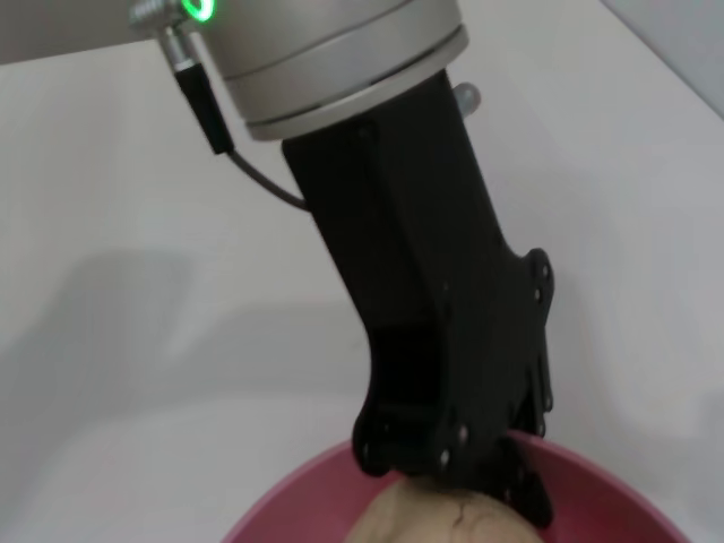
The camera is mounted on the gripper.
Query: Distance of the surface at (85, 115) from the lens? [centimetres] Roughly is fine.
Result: 55 cm
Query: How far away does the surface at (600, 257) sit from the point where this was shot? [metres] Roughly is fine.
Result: 0.43 m
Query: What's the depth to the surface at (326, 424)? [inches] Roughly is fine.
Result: 14 in
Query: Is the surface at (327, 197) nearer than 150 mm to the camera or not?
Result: no
